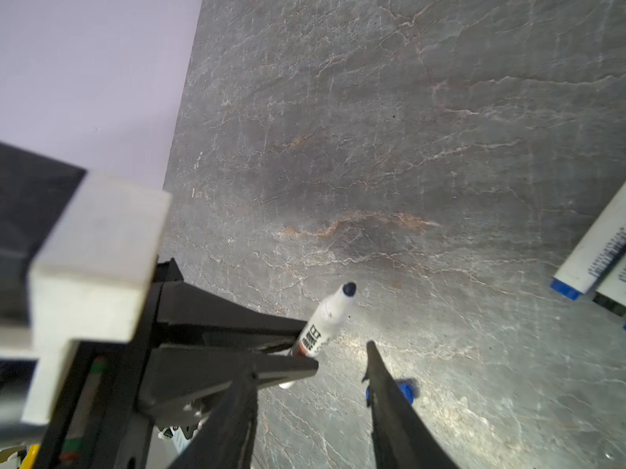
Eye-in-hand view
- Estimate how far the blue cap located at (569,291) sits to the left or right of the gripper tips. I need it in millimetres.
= right 138
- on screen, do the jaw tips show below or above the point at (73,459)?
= above
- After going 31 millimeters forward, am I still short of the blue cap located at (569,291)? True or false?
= true
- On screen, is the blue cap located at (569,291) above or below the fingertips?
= above
